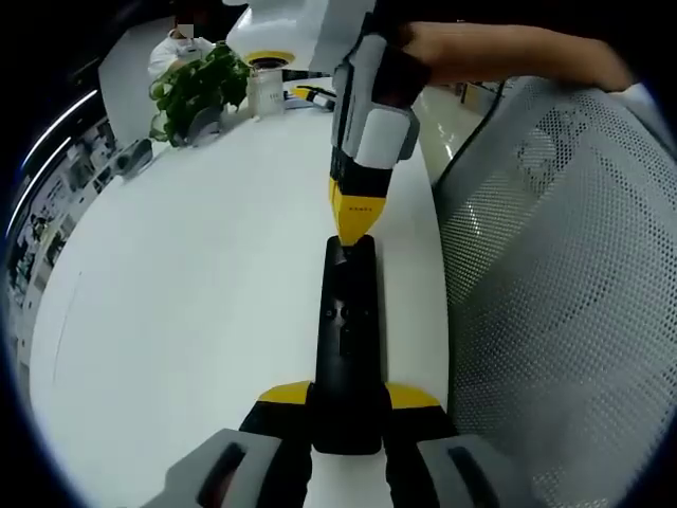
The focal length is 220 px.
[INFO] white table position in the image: x=190, y=275
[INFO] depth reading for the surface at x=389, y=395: 9.2 cm
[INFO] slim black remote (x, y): x=347, y=328
